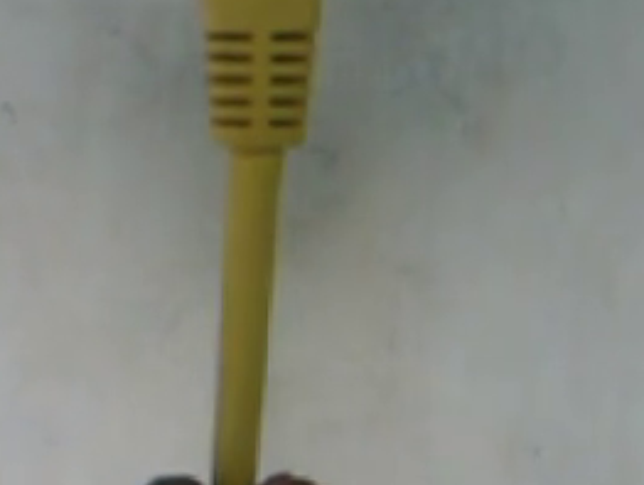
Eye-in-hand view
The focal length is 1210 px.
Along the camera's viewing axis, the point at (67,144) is 16 centimeters out.
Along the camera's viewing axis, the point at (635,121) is 17 centimeters out.
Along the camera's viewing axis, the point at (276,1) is 11 centimeters out.
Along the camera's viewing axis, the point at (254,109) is 11 centimeters out.
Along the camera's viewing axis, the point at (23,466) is 16 centimeters out.
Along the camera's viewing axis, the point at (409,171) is 17 centimeters out.
